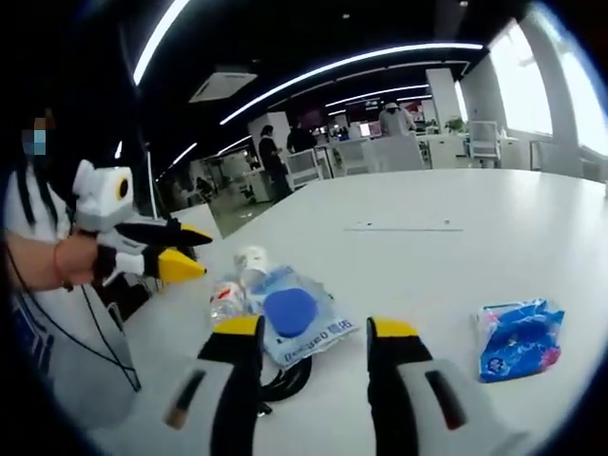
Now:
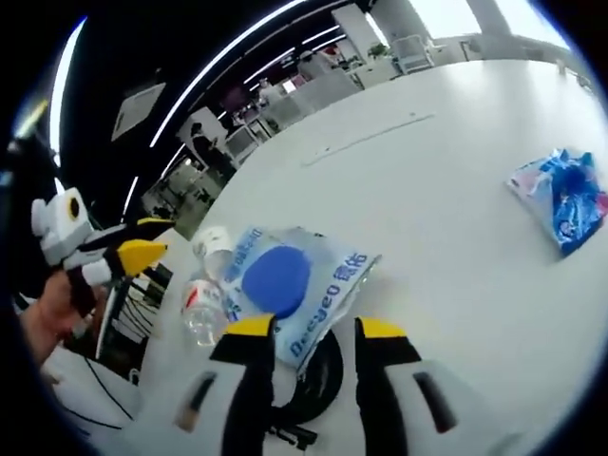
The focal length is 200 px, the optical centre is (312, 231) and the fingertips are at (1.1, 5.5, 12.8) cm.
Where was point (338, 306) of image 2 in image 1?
[322, 344]
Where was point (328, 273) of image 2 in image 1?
[325, 324]
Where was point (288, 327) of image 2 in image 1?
[287, 343]
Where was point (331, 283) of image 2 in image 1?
[324, 331]
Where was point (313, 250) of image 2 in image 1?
[323, 305]
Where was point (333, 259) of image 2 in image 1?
[332, 317]
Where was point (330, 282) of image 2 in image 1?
[324, 330]
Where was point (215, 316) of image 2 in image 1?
[235, 314]
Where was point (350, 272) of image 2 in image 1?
[338, 330]
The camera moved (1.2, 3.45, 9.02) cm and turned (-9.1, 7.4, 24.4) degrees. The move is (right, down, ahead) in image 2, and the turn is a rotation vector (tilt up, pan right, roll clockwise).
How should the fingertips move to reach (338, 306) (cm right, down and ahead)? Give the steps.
Match in image 1: (322, 344)
Lens distortion: too large to triangulate
Depth by eye ≈ 12.0 cm
Right of the camera ≈ 1.6 cm
Down from the camera ≈ 4.8 cm
From the fingertips = (right, down, depth) − fingertips = (1.6, 4.8, 12.0) − (1.1, 5.5, 12.8) = (0.5, -0.7, -0.8) cm
Between the fingers? yes
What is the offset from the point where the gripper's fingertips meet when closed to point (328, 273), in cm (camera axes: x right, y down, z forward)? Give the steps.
Match in image 1: (325, 324)
Lens distortion: small
With the camera's turn undone = (325, 324) rotated by (9.1, -7.4, -24.4) degrees = (328, 280)
Parallax in y = 280 − 273 = 7 px, too small to triangulate
Depth by eye ≈ 15.3 cm
Right of the camera = (x − centre x) × depth ÷ focal length = (328 − 312) × 15.3 ÷ 200 = 1.2 cm
Down from the camera = (y − centre y) × depth ÷ focal length = (273 − 231) × 15.3 ÷ 200 = 3.2 cm
From the fingertips = (right, down, depth) − fingertips = (1.2, 3.2, 15.3) − (1.1, 5.5, 12.8) = (0.1, -2.3, 2.5) cm
Between the fingers? no
